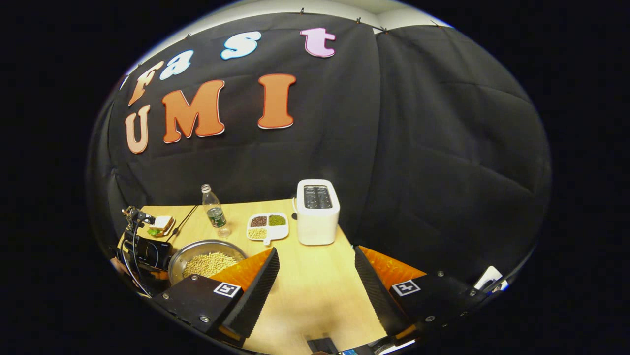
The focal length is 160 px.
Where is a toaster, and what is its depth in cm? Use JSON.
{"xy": [317, 212], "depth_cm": 40.8}
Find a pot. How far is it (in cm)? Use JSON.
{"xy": [207, 261], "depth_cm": 31.8}
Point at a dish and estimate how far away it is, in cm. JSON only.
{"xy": [268, 227], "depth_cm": 53.9}
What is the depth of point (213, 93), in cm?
44.4
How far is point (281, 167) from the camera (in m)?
0.680
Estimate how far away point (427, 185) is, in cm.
52.6
